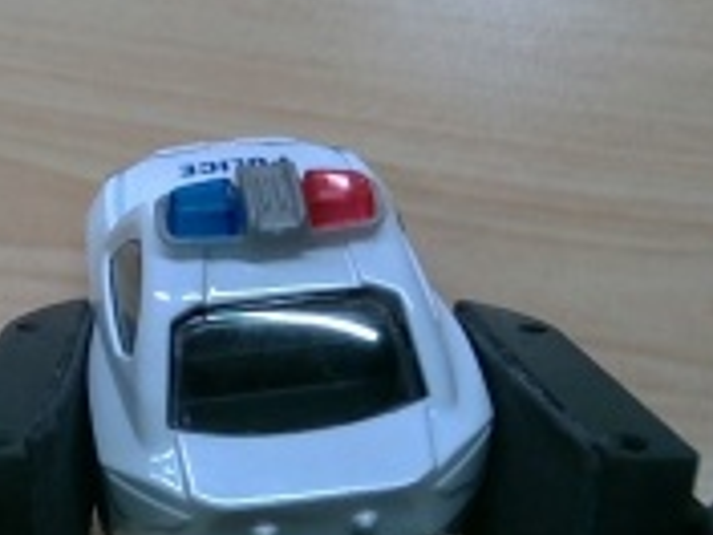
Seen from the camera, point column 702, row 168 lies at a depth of 14.4cm.
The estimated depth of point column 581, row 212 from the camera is 13.8cm.
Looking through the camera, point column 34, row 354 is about 7.9cm away.
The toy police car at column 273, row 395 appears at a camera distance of 7.5cm.
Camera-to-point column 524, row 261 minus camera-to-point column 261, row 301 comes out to 5.6cm.
